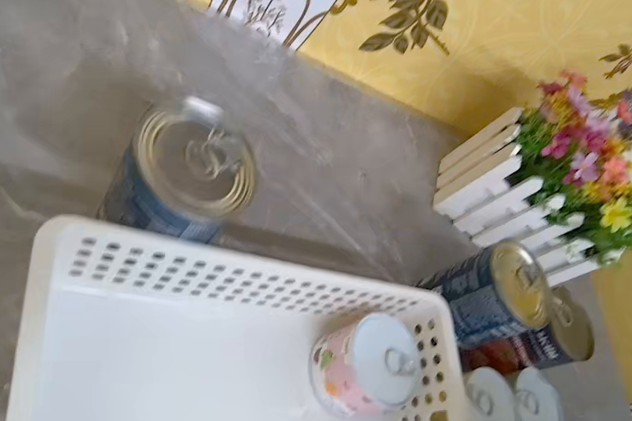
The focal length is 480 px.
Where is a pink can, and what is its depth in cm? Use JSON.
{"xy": [363, 359], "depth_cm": 38.8}
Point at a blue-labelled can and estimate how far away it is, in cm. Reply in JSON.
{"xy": [184, 182], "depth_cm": 29.9}
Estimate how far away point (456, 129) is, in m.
0.718
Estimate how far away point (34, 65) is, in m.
0.394
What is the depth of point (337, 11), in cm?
56.2
